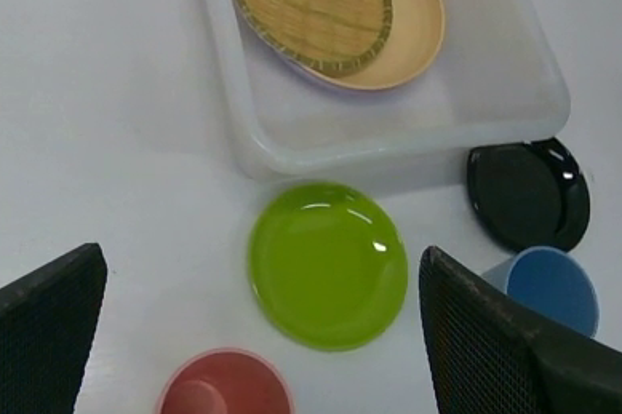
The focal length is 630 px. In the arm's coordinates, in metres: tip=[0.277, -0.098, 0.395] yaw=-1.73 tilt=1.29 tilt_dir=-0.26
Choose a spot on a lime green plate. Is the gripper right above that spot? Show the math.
Lime green plate: pixel (326, 259)
Going straight down, the gripper lands at: (124, 383)
Gap right in the picture ≈ 0.166 m
Gap up in the picture ≈ 0.112 m
Picture right, in the arm's axes = (cos(yaw), sin(yaw)) = (cos(-1.73), sin(-1.73)) = (-0.159, -0.987)
Picture up, in the arm's axes = (-sin(yaw), cos(yaw)) = (0.987, -0.159)
Move = gap right · picture right + gap up · picture up = 0.166 · (-0.159, -0.987) + 0.112 · (0.987, -0.159) = (0.084, -0.182) m
New position = tip + move = (0.277, -0.098) + (0.084, -0.182) = (0.361, -0.280) m
Distance to move = √(0.084² + (-0.182)²) = 0.200 m
Lined up (within 0.02 m)? 0.200 ≥ 0.02, so no
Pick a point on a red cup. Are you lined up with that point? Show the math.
Red cup: pixel (224, 411)
Going straight down, the gripper lands at: (124, 383)
Gap right in the picture ≈ 0.073 m
Gap up in the picture ≈ -0.020 m
Picture right, in the arm's axes = (cos(yaw), sin(yaw)) = (cos(-1.73), sin(-1.73)) = (-0.159, -0.987)
Picture up, in the arm's axes = (-sin(yaw), cos(yaw)) = (0.987, -0.159)
Move = gap right · picture right + gap up · picture up = 0.073 · (-0.159, -0.987) + (-0.020) · (0.987, -0.159) = (-0.031, -0.069) m
New position = tip + move = (0.277, -0.098) + (-0.031, -0.069) = (0.246, -0.167) m
Distance to move = √((-0.031)² + (-0.069)²) = 0.076 m
Lined up (within 0.02 m)? 0.076 ≥ 0.02, so no
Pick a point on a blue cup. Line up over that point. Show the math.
Blue cup: pixel (541, 278)
Going straight down, the gripper lands at: (124, 383)
Gap right in the picture ≈ 0.324 m
Gap up in the picture ≈ 0.085 m
Picture right, in the arm's axes = (cos(yaw), sin(yaw)) = (cos(-1.73), sin(-1.73)) = (-0.159, -0.987)
Picture up, in the arm's axes = (-sin(yaw), cos(yaw)) = (0.987, -0.159)
Move = gap right · picture right + gap up · picture up = 0.324 · (-0.159, -0.987) + 0.085 · (0.987, -0.159) = (0.032, -0.333) m
New position = tip + move = (0.277, -0.098) + (0.032, -0.333) = (0.309, -0.431) m
Distance to move = √(0.032² + (-0.333)²) = 0.335 m
Already lined up (within 0.02 m)? 0.335 ≥ 0.02, so no
